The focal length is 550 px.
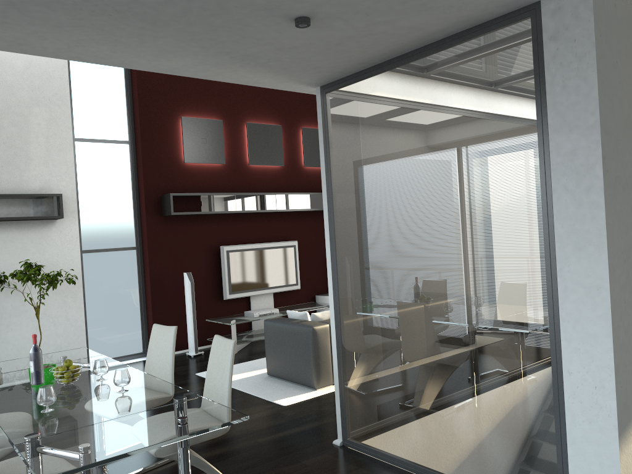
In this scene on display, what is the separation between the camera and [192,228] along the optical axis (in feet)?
26.5

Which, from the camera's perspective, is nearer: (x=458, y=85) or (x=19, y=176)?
(x=458, y=85)

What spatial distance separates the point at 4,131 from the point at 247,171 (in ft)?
11.2

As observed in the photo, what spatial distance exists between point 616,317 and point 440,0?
1739 mm

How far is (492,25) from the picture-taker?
2.95 m

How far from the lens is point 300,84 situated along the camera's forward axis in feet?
13.2

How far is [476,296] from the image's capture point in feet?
10.3

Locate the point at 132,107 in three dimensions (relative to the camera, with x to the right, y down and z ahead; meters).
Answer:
(-2.61, -1.85, 7.79)

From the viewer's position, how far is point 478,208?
309cm

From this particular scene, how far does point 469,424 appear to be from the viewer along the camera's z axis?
3219 mm

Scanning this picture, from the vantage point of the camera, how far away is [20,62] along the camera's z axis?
672 centimetres

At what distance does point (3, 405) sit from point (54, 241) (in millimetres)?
4169

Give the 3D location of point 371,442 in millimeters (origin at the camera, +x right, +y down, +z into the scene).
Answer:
(396, 1454, 3878)

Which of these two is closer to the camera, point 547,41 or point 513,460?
point 547,41

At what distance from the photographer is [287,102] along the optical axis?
926cm

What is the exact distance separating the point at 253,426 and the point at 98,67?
17.9 feet

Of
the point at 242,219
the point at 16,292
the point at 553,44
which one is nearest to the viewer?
the point at 553,44

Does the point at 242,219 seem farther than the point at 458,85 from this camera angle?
Yes

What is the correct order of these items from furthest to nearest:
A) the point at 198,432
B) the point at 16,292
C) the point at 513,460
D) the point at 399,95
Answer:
the point at 16,292, the point at 399,95, the point at 513,460, the point at 198,432

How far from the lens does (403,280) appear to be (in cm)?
356

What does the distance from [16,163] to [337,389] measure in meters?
5.01

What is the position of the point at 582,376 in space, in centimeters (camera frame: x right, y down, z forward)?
(130, 68, 268)

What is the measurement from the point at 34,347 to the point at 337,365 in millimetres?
2085
